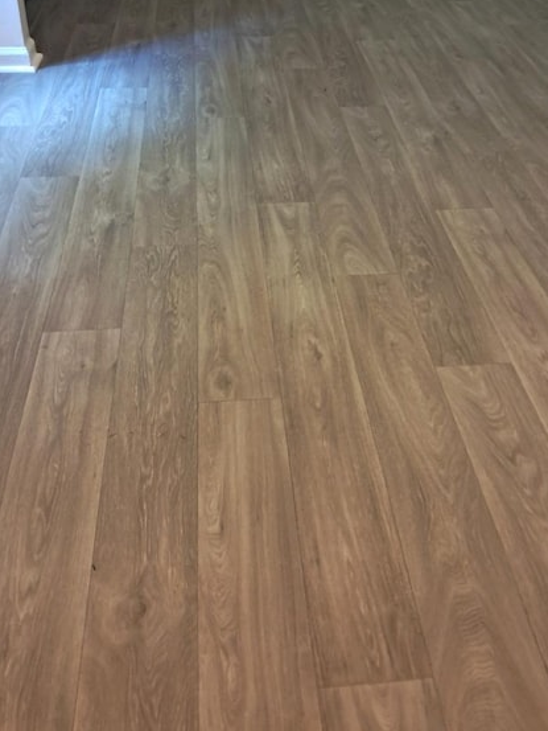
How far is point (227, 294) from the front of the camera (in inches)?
76.0

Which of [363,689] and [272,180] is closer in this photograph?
[363,689]

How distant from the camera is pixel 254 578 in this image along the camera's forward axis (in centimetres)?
132

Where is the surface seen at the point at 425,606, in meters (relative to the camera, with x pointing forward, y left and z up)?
(1.29, -0.23, -0.37)

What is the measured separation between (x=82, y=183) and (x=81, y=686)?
61.7 inches

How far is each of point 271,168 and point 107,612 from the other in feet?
5.02

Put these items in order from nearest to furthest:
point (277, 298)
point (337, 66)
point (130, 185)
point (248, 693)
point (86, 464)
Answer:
1. point (248, 693)
2. point (86, 464)
3. point (277, 298)
4. point (130, 185)
5. point (337, 66)

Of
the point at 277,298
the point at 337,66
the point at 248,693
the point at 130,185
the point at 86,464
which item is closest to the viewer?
the point at 248,693

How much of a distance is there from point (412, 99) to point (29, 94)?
4.44 ft

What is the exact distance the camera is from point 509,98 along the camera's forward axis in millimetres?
2897

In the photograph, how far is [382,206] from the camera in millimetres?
2268

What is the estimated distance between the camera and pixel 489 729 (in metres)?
1.14

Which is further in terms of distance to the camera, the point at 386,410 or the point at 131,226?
the point at 131,226

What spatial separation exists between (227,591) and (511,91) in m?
2.32

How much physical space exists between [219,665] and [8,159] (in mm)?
1815

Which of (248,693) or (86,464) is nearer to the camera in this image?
(248,693)

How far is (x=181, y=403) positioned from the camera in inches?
64.3

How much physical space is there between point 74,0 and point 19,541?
124 inches

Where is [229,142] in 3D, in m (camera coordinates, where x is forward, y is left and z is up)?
(2.59, 0.14, 0.71)

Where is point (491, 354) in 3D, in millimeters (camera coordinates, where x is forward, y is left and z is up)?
(1761, -464, 23)

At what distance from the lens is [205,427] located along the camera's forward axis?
5.19 feet

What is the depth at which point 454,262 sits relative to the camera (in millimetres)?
2045

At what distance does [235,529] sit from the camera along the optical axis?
140 cm
